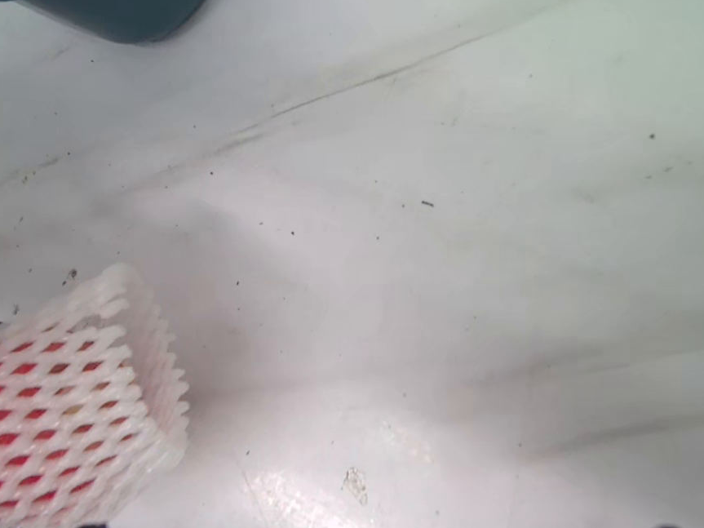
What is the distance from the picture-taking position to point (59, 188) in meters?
0.268

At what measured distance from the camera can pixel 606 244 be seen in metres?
0.162

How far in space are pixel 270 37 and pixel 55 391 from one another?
146 millimetres

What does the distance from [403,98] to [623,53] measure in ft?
0.239

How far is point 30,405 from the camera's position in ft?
0.505

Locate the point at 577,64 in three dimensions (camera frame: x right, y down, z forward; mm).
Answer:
(73, -60, 172)

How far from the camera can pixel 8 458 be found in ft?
0.498

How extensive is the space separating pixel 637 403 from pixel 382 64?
13.6 centimetres

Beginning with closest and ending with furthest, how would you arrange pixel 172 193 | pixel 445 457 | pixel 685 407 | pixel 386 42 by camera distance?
pixel 685 407
pixel 445 457
pixel 386 42
pixel 172 193

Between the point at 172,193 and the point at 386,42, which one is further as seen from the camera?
the point at 172,193

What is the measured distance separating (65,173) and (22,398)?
0.143 m

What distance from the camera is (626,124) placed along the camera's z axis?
0.537ft

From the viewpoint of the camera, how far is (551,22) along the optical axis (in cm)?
17.7

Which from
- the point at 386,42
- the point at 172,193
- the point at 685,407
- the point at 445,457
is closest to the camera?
the point at 685,407

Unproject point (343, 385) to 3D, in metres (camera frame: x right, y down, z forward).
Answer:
(-0.003, 0.040, 0.193)

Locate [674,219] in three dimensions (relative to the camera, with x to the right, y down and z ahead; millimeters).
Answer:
(94, -12, 155)

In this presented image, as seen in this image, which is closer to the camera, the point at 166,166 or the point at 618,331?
the point at 618,331

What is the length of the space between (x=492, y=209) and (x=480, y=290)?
0.025 m

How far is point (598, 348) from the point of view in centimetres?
16.0

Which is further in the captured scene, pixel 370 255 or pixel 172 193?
pixel 172 193

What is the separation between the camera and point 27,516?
15.5cm

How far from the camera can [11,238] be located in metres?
0.278

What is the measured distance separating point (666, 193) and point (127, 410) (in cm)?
16.5
